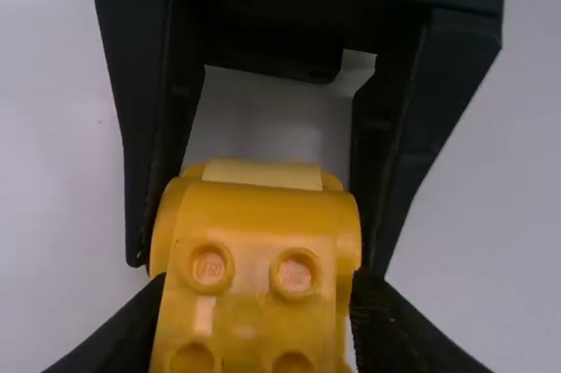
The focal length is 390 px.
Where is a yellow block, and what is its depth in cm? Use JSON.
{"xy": [259, 259], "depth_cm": 8.2}
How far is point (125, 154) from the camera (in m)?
0.106
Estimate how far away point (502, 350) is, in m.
0.119
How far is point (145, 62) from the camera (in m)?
0.099
